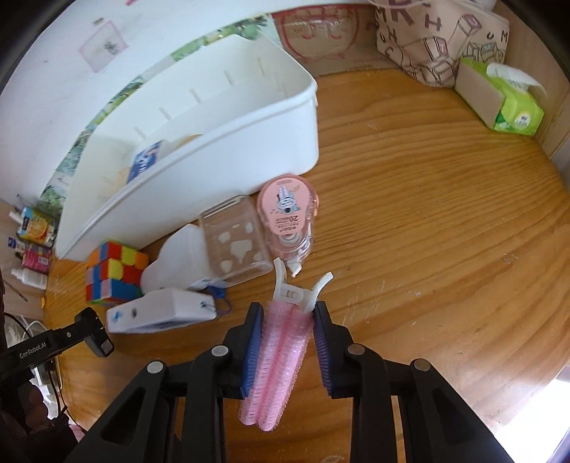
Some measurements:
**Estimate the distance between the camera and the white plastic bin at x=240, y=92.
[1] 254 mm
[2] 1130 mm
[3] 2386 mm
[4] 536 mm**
1

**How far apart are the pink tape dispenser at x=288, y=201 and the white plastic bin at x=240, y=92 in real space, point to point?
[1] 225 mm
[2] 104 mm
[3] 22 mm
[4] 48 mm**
1

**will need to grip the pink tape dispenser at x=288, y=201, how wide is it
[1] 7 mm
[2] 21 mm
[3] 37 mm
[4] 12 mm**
3

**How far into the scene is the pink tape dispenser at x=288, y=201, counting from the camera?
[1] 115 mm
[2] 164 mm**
2

